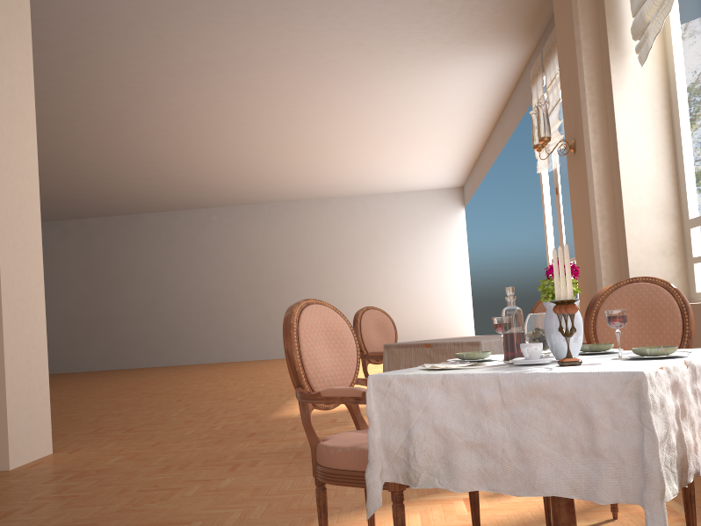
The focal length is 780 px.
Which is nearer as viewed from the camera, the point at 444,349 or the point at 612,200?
the point at 444,349

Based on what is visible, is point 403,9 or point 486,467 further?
point 403,9

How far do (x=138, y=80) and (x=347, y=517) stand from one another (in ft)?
25.1

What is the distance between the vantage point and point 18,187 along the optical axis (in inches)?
219

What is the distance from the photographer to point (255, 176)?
53.8ft

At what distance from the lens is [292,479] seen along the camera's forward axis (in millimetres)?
4210

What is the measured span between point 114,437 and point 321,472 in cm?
435

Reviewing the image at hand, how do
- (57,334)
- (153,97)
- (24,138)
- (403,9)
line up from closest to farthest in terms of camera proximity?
(24,138) → (403,9) → (153,97) → (57,334)

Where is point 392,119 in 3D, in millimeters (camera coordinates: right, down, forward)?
(665, -2293, 12572)

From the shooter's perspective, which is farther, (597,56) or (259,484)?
(597,56)

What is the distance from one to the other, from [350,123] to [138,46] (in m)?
4.68

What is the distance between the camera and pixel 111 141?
12540mm

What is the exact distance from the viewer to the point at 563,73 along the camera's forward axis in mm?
5738

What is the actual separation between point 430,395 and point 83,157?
12557 mm

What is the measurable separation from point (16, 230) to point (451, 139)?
9.98 meters

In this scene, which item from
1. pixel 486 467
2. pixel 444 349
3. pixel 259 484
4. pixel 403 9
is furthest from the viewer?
pixel 403 9

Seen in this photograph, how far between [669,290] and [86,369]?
19.0 meters

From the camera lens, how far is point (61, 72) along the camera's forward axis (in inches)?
360

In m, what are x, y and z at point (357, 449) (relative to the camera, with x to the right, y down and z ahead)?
(0.02, 0.59, 2.47)

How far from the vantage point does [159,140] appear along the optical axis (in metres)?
12.7

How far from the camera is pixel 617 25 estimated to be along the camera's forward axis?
16.8 feet

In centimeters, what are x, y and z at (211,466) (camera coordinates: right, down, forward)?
(-86, 126, 475)

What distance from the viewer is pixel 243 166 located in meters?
15.2
